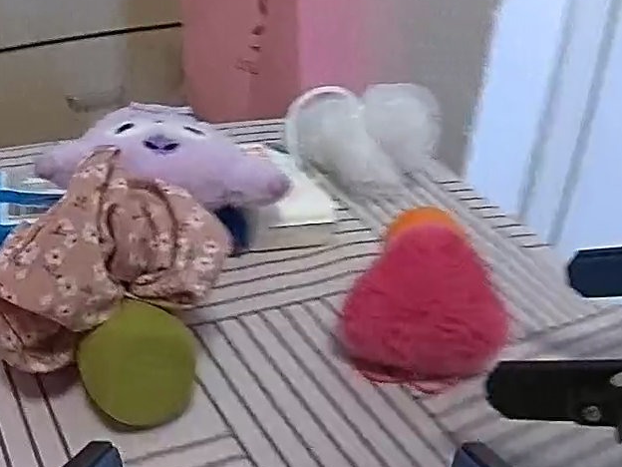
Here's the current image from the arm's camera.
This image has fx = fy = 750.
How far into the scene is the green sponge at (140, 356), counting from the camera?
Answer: about 23.4 cm
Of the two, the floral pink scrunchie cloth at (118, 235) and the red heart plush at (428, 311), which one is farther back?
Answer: the red heart plush
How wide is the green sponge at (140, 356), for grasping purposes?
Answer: about 3.9 cm
